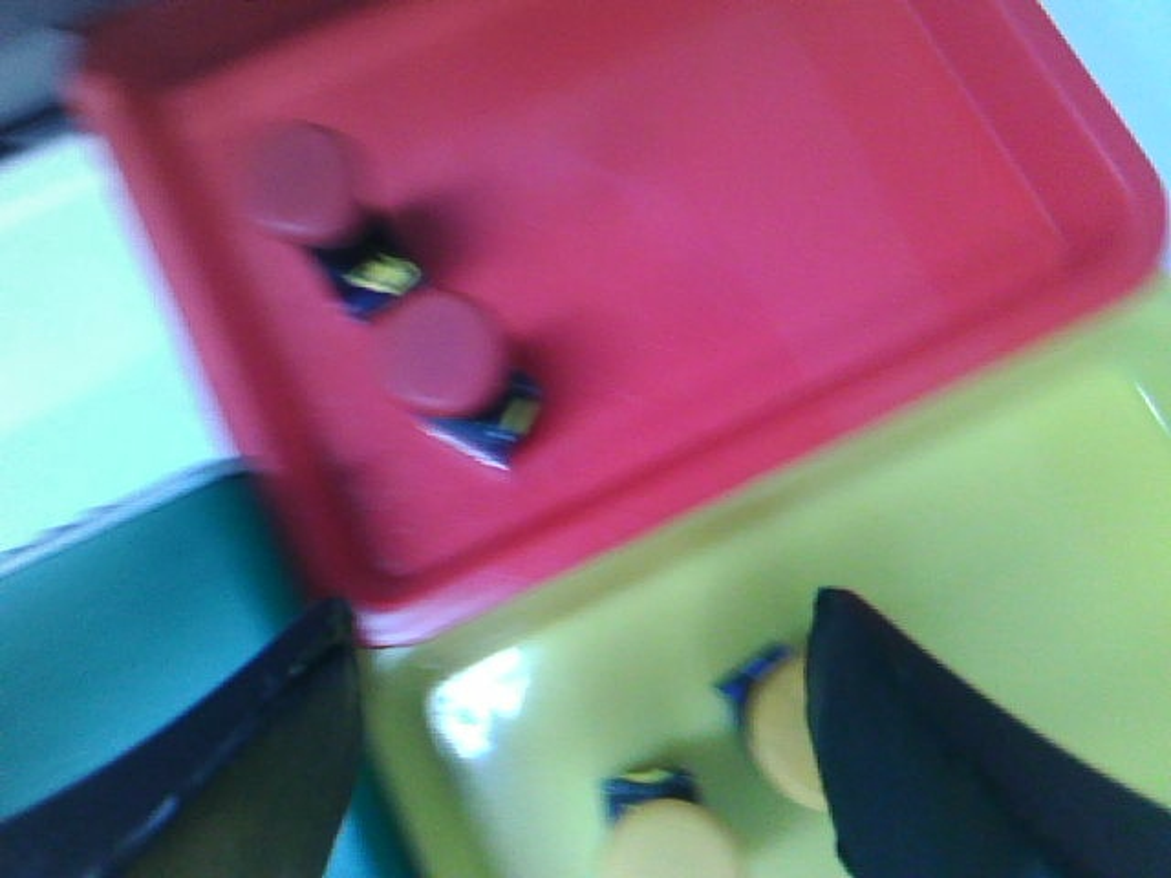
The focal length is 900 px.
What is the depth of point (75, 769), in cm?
24.1
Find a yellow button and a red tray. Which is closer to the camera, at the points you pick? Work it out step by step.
Yellow button: pixel (668, 836), depth ≈ 23.1 cm
Red tray: pixel (745, 224), depth ≈ 34.8 cm
Comparison: 23.1 < 34.8
Closer: yellow button
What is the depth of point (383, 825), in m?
0.242
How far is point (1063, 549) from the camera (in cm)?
31.8
